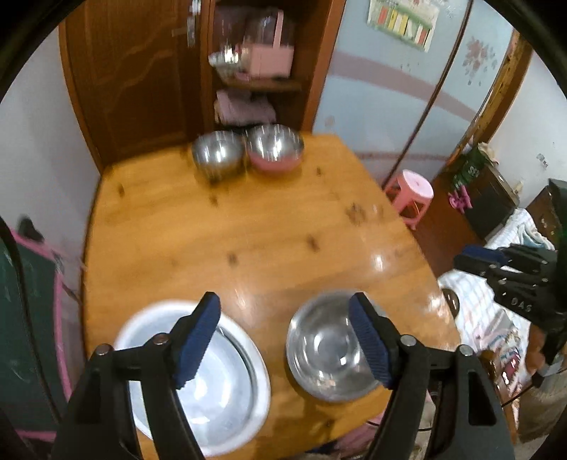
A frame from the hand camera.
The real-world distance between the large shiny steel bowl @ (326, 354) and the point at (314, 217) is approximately 244 mm.
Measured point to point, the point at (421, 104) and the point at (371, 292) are 1182 mm apart.
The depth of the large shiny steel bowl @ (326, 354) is 281 mm.
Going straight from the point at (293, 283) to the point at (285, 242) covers 76 mm.
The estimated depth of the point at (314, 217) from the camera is 410 mm.
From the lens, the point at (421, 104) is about 859 mm away.
